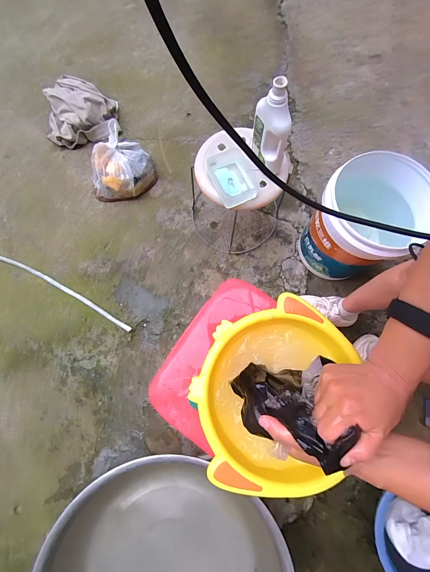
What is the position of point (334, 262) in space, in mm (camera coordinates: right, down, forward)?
(403, -78, 872)

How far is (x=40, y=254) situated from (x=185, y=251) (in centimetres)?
56.8

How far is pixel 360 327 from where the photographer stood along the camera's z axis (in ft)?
3.153

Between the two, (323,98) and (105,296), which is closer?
(105,296)

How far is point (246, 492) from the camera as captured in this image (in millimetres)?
364

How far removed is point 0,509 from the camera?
2.698 feet

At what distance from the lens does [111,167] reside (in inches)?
39.14

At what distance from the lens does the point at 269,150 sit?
0.686 metres

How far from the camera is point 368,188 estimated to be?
2.740 ft

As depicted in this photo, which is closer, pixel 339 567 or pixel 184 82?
pixel 339 567

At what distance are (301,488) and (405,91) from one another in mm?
1642

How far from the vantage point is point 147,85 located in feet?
4.037

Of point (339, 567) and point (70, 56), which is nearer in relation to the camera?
point (339, 567)

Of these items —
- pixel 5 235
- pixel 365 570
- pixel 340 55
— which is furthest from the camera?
pixel 340 55

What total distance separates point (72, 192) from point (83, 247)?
265 mm

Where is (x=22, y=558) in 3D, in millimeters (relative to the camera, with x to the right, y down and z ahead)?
(-580, 822, 780)

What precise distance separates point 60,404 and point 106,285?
438 millimetres

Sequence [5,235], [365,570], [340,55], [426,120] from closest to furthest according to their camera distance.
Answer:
[365,570]
[5,235]
[426,120]
[340,55]

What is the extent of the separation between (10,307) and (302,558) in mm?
1309

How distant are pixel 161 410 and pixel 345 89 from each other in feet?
5.190

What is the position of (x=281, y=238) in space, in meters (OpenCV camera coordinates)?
(0.267, -0.194, 1.050)

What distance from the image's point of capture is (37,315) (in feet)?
3.162

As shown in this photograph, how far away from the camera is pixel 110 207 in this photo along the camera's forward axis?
108.0 centimetres
